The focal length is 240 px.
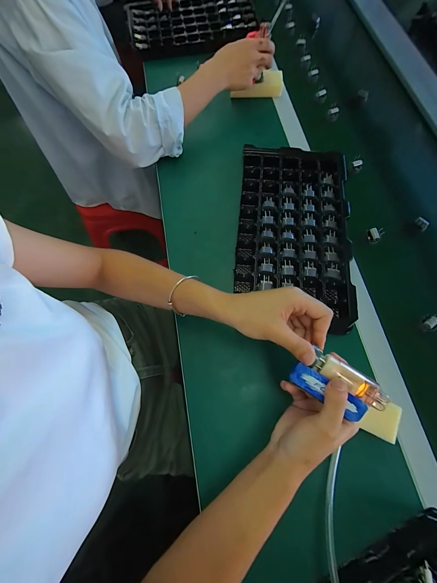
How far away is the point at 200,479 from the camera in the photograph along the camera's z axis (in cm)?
33.8

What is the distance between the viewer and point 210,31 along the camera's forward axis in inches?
24.06

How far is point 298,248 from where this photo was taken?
0.42m

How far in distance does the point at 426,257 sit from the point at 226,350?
41.7cm

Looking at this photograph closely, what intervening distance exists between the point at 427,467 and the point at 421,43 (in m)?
1.04

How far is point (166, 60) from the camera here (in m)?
0.61

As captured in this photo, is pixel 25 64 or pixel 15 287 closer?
pixel 15 287

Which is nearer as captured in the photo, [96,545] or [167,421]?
[167,421]

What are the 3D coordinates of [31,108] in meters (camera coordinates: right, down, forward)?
(-0.404, -0.396, 0.515)

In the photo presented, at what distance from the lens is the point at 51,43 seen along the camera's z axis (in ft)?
1.17

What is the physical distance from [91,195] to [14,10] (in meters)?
0.41

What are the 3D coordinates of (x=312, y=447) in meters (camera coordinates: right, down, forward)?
(0.095, 0.158, 0.241)

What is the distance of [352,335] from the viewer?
1.270ft

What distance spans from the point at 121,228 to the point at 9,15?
539mm

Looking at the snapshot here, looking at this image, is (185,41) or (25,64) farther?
(185,41)

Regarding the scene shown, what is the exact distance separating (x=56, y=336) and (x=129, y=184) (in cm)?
53.1

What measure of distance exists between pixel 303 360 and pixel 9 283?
0.29 m

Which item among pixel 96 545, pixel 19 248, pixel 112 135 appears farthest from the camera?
pixel 96 545

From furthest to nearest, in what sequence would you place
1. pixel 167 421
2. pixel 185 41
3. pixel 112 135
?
pixel 185 41, pixel 167 421, pixel 112 135

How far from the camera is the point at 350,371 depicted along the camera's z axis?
0.833 feet

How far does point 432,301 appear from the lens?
429 mm

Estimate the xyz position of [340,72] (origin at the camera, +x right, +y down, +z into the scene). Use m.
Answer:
(0.560, -0.999, 1.087)

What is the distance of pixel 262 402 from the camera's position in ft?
1.17
